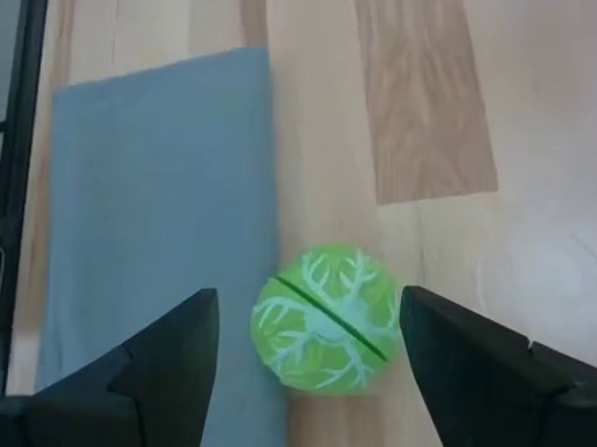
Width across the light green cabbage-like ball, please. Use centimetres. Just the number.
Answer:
4.8
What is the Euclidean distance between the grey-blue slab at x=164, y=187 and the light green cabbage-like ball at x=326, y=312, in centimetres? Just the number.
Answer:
10.0
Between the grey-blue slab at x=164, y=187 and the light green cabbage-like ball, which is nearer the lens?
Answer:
light green cabbage-like ball
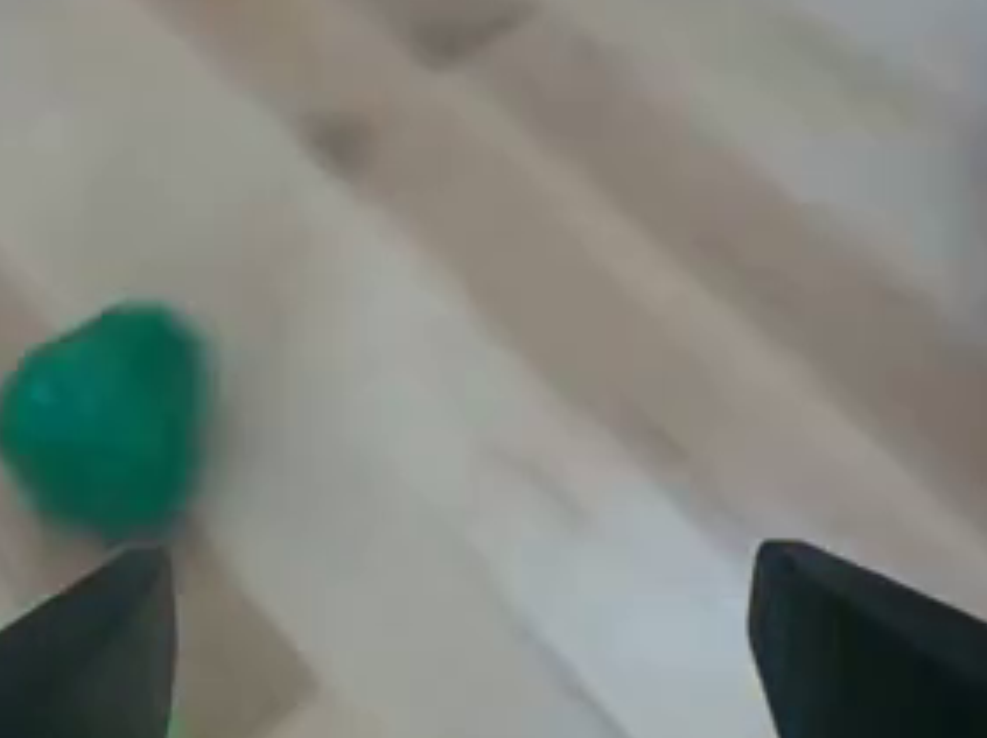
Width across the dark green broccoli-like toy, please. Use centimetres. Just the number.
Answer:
4.9
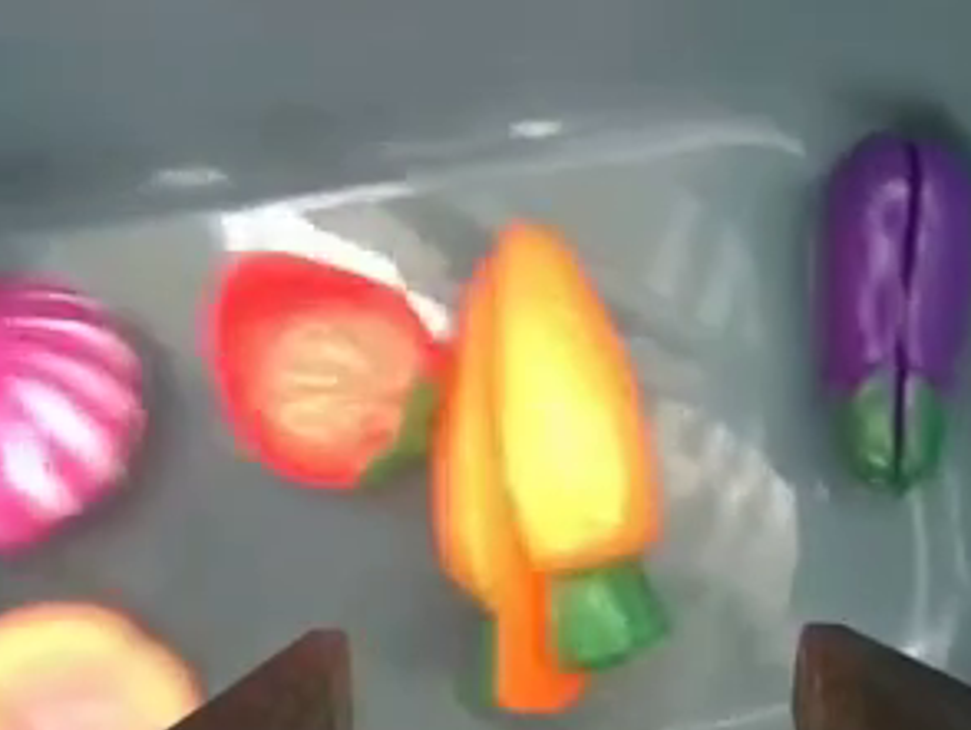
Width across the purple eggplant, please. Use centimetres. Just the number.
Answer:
3.2
